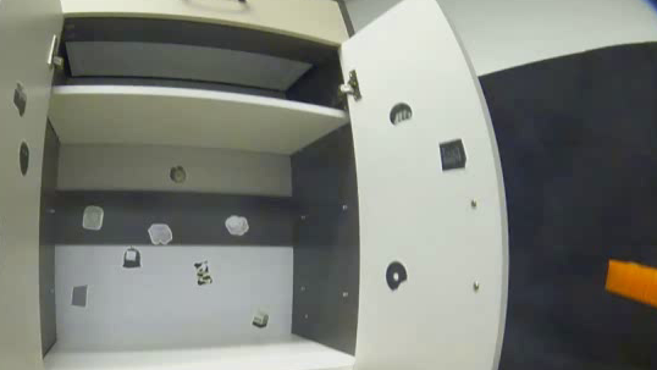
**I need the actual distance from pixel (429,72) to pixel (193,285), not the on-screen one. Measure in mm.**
576 millimeters.

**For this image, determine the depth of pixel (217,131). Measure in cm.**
67.4 centimeters.

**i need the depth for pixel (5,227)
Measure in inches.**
9.5 inches.

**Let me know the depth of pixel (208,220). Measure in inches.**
28.2 inches.

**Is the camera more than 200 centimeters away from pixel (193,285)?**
No.

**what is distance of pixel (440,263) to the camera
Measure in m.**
0.444 meters.

